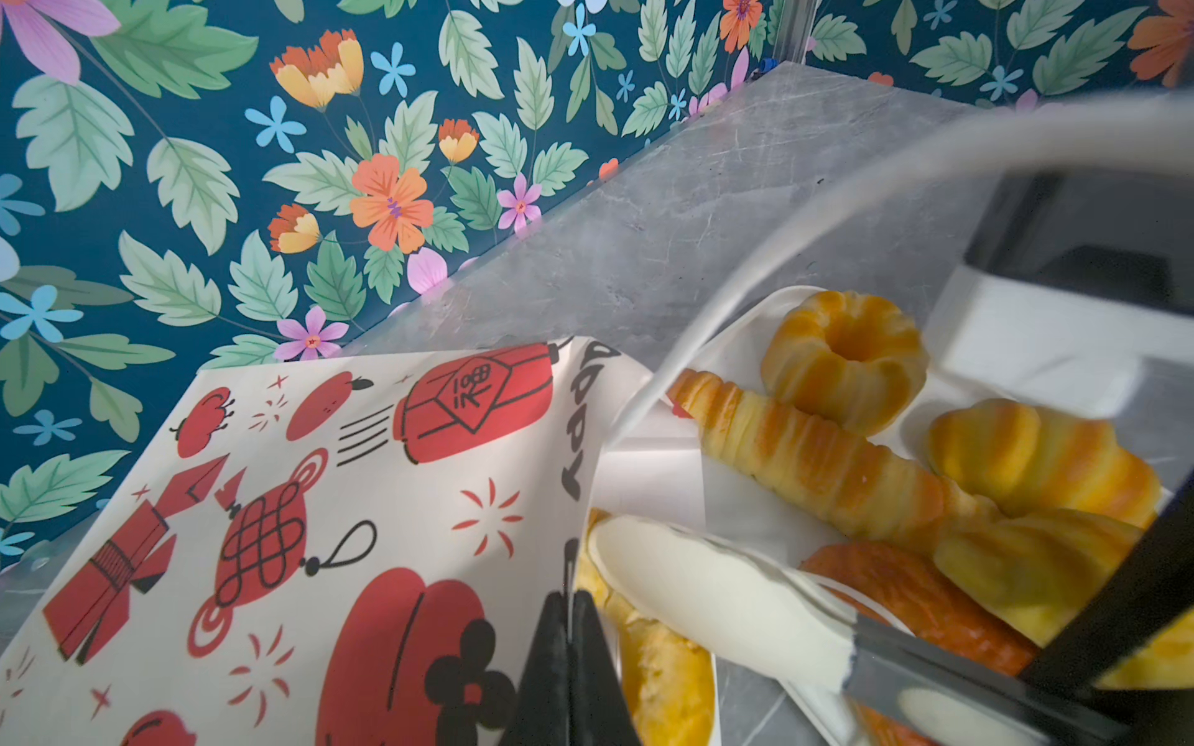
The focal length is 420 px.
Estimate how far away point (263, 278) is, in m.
0.339
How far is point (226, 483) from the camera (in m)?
0.194
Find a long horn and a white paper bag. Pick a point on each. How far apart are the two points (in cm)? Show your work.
Long horn: at (813, 459), depth ≈ 23.5 cm
White paper bag: at (324, 516), depth ≈ 15.4 cm
Offset across the image ≈ 22.8 cm
Depth offset = 23.5 − 15.4 = 8.1 cm
Total distance = √(offset across the image² + depth offset²) = √(22.8² + 8.1²) = 24.2 cm
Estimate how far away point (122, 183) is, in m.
0.262
